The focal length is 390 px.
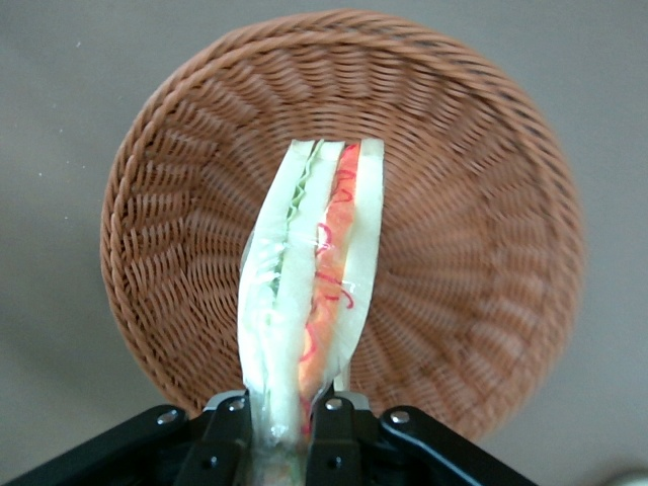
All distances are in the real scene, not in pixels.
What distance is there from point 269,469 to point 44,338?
1.021 ft

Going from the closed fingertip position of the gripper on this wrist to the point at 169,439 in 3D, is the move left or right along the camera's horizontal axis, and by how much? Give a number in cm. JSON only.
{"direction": "left", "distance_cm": 3.0}

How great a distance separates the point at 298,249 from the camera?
141 millimetres

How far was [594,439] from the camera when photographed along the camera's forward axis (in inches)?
12.31

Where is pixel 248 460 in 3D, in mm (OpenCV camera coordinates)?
(-23, 62, 114)

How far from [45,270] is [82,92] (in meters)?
0.146

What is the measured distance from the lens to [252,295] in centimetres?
13.4

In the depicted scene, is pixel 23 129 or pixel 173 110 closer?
pixel 173 110

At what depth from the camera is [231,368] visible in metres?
0.300

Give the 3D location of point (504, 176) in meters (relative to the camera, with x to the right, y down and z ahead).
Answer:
(0.108, -0.043, 0.237)

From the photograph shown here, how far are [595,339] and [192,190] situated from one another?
317 millimetres

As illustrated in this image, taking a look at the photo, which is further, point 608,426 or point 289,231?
point 608,426

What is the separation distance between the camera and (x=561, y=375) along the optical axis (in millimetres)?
302

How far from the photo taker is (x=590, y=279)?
0.925 ft

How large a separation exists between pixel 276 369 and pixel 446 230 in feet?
0.599

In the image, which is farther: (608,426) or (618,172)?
(608,426)

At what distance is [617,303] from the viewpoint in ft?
0.934

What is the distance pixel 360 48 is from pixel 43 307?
321 mm

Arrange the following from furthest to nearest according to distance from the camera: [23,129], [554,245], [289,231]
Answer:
[23,129]
[554,245]
[289,231]

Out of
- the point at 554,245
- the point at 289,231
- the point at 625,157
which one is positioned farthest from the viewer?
the point at 625,157

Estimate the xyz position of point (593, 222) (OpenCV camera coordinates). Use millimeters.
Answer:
(186, -18, 272)

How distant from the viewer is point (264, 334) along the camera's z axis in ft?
0.423

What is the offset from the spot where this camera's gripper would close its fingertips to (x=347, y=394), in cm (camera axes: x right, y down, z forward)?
(1.9, -0.5, -3.5)

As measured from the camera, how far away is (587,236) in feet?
0.902

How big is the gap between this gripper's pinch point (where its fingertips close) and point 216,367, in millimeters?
154

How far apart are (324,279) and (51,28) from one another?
28.5 centimetres

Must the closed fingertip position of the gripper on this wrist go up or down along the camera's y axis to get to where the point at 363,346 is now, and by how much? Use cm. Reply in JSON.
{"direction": "down", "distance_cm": 2.2}
